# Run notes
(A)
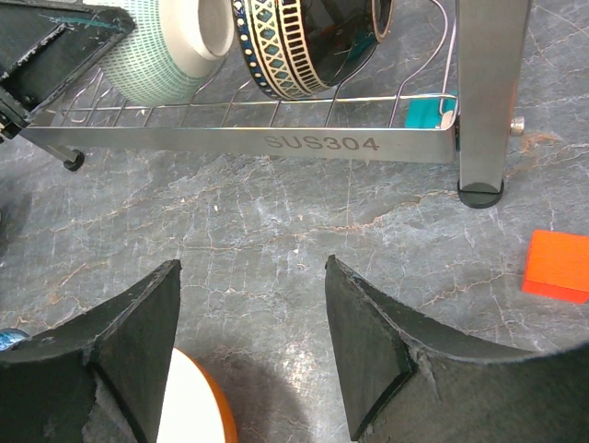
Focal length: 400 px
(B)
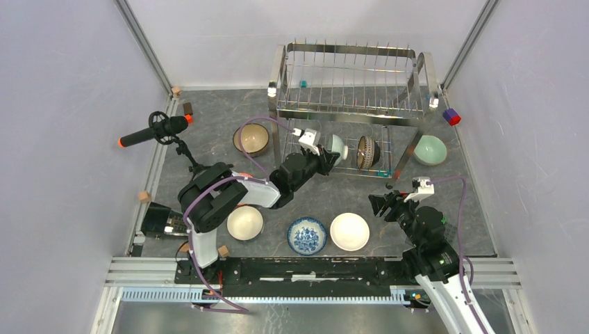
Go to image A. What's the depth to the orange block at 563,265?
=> 7.4 inches.
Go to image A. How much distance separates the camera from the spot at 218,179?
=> 12.5 inches.
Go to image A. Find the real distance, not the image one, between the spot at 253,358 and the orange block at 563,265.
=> 6.8 inches.
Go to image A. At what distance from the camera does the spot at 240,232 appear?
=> 11.4 inches.
